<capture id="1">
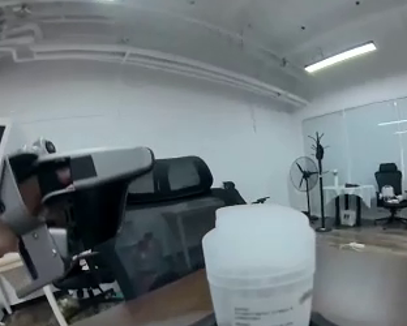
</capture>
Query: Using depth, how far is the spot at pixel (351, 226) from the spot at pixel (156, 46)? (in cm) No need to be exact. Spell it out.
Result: Four hundred twenty-four centimetres.
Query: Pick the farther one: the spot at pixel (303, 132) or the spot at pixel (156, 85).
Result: The spot at pixel (303, 132).
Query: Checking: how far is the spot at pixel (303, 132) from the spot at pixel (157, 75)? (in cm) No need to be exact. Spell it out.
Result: Three hundred eighteen centimetres.
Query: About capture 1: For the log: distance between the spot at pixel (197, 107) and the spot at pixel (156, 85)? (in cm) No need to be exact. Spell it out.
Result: Seventy-two centimetres.
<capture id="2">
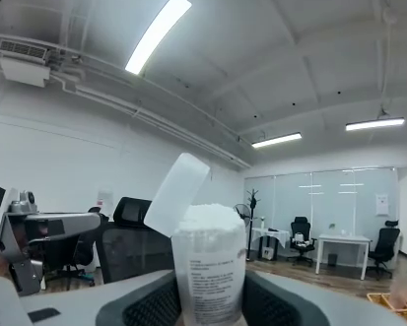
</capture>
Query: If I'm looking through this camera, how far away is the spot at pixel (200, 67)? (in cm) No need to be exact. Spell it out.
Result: Two hundred seventy-seven centimetres.
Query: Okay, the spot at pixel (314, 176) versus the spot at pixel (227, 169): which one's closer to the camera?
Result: The spot at pixel (314, 176).
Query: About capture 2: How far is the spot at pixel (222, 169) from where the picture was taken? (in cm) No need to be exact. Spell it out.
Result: Four hundred fifty-one centimetres.
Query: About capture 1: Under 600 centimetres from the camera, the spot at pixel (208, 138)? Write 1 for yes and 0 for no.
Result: 1
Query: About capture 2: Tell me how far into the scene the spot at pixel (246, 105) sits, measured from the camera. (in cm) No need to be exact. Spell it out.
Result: Three hundred fifty-eight centimetres.
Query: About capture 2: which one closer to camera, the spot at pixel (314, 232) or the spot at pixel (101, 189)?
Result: The spot at pixel (101, 189).
